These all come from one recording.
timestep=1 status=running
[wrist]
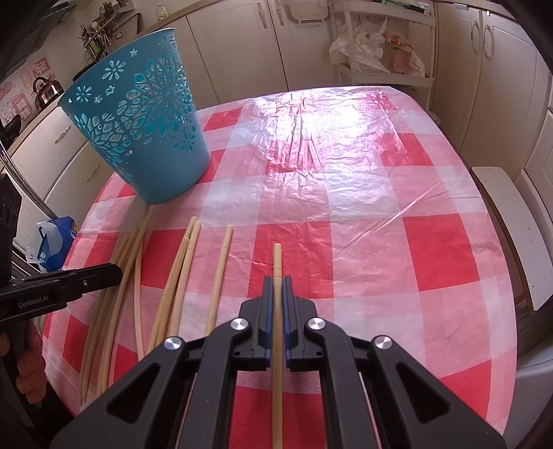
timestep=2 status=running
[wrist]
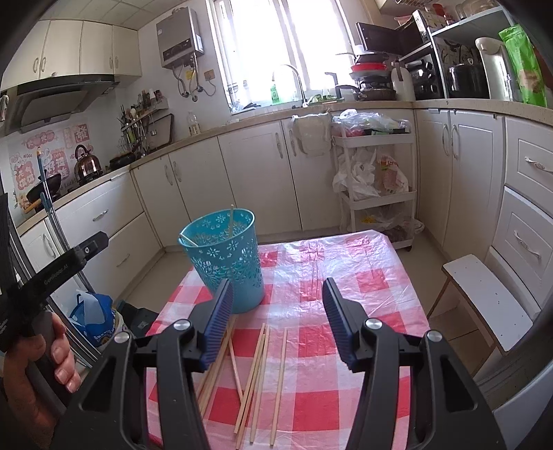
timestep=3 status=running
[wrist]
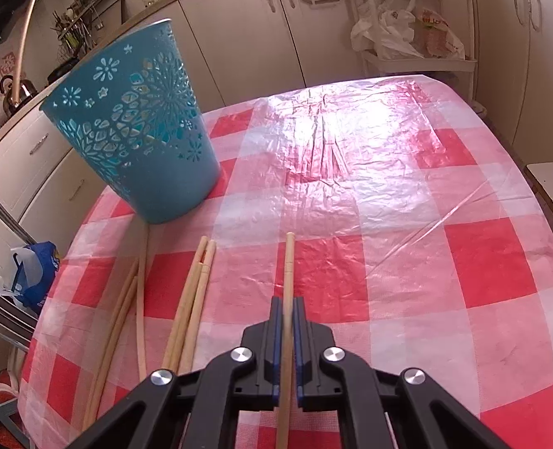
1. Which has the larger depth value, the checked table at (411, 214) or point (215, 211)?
point (215, 211)
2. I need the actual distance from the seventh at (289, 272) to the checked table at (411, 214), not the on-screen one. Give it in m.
0.089 meters
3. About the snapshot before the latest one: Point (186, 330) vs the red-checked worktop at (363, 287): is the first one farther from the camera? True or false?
false
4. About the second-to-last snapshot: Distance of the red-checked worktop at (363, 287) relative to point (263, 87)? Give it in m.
1.668 meters
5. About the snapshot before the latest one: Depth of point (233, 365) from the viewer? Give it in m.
0.267 meters
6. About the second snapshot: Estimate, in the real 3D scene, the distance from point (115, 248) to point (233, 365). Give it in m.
1.275 meters
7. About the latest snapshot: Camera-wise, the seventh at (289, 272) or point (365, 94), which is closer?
the seventh at (289, 272)
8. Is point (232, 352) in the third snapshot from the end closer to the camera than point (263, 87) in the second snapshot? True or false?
true
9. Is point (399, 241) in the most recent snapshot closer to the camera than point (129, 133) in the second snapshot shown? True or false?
true
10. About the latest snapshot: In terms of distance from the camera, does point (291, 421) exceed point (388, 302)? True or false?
false
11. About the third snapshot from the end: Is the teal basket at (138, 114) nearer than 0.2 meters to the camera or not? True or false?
true
